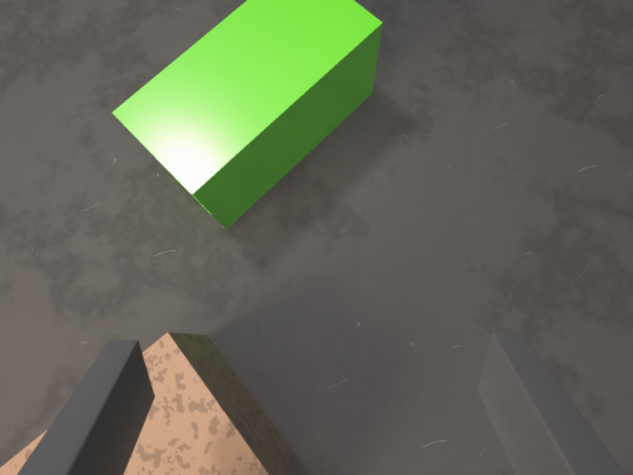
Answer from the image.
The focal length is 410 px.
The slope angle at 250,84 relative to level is 0°.
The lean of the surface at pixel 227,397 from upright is 0°.
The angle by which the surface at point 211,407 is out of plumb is 90°.
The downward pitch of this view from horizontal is 75°.
